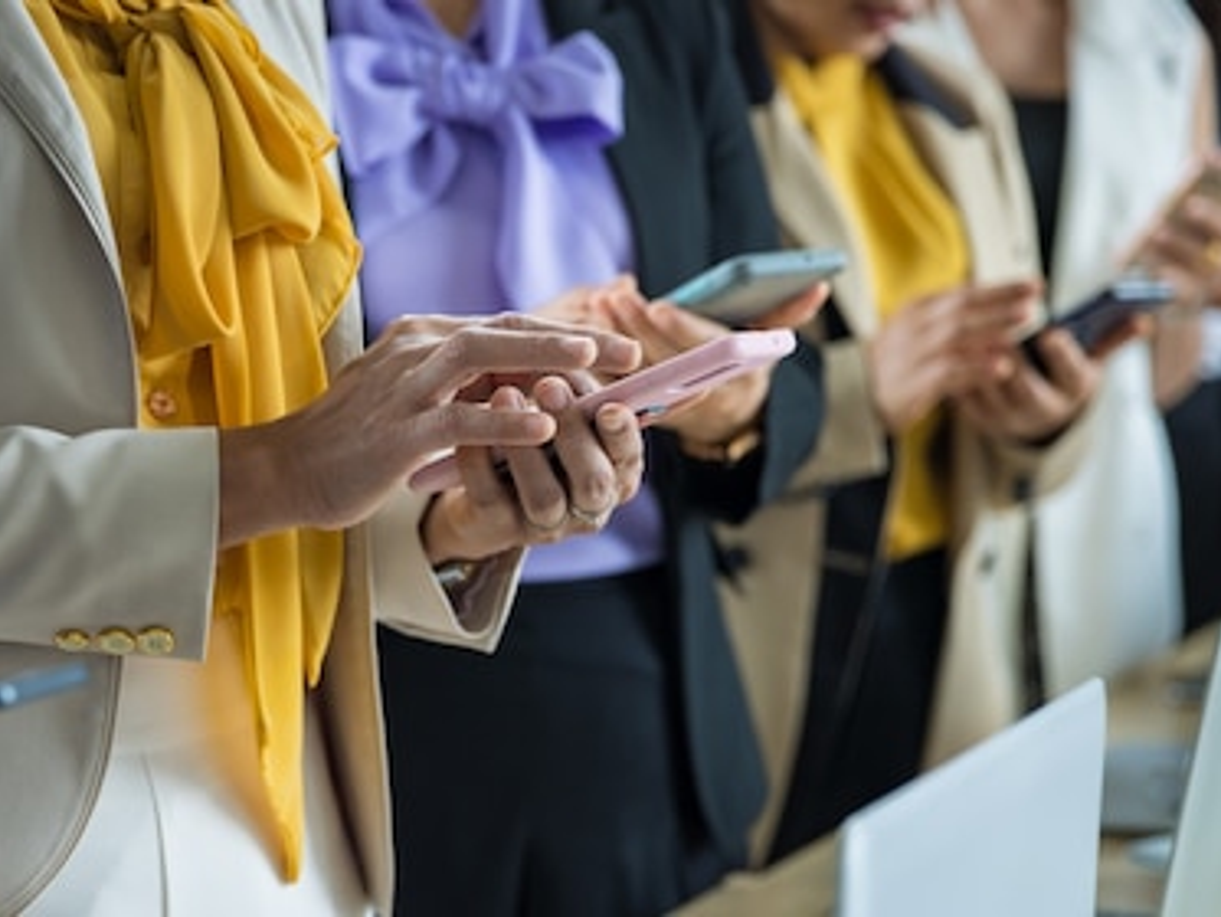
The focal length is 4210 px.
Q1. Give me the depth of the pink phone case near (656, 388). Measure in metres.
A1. About 1.639 metres

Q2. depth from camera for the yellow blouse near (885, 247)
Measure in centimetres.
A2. About 277.2 centimetres

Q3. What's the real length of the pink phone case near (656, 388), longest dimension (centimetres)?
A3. About 15.8 centimetres

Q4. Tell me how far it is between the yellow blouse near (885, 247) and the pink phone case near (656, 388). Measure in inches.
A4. About 45.9 inches

